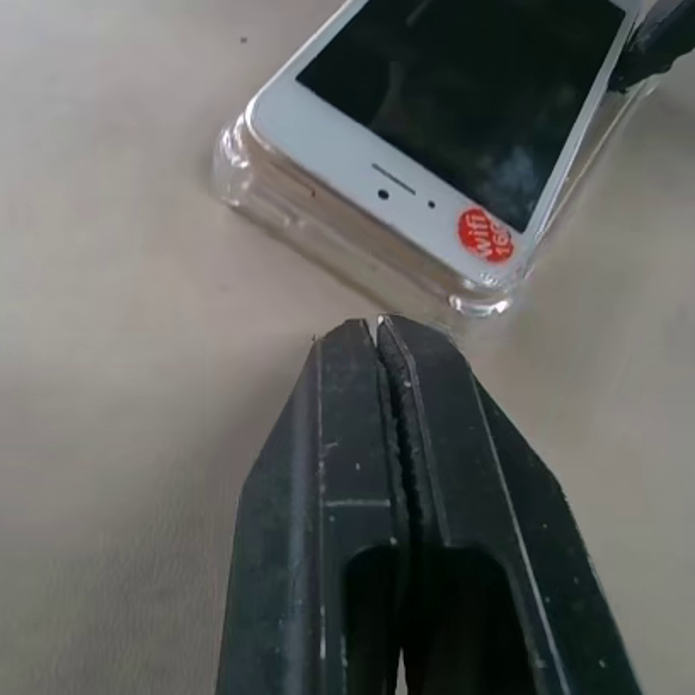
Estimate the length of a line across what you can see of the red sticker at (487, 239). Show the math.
Physical size: about 1.1 cm
Endpoints: (460, 218), (508, 256)
Size in pixels = sqrt((508 - 460)^2 + (256 - 218)^2) = 61 px
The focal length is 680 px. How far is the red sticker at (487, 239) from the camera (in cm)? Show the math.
Depth = focal length * physical size / size in pixels = 680 * 1.1 / 61 = 12.3 cm
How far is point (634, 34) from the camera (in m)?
0.166
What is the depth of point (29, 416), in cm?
9.1
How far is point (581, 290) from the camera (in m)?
0.134
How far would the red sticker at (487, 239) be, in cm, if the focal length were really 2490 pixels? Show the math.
Depth = focal length * physical size / size in pixels = 2490 * 1.1 / 61 = 44.9 cm
